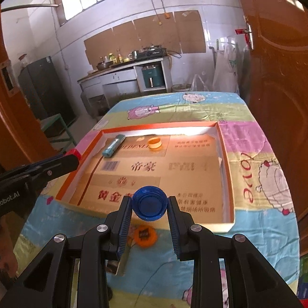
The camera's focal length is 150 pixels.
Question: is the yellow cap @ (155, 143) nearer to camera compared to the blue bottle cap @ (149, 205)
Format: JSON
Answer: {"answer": false}

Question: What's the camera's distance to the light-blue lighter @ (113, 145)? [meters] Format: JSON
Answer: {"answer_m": 0.342}

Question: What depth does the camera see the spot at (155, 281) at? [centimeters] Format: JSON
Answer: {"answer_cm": 12.9}

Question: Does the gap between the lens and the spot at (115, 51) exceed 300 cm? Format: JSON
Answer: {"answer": false}

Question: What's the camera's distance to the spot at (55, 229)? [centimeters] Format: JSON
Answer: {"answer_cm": 20.5}

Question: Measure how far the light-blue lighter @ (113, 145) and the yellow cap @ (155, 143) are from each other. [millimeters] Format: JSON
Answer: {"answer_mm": 104}

